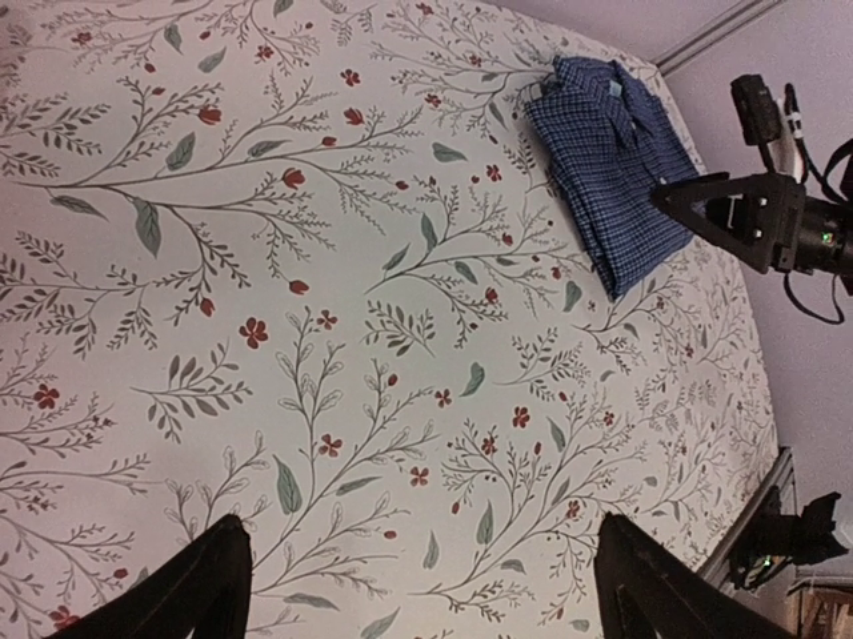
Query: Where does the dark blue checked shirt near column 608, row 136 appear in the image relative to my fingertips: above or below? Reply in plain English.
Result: The dark blue checked shirt near column 608, row 136 appears above the fingertips in the image.
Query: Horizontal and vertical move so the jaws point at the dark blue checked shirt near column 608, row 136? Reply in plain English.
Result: 7.5 in to the right and 2.8 in up, then it's aligned.
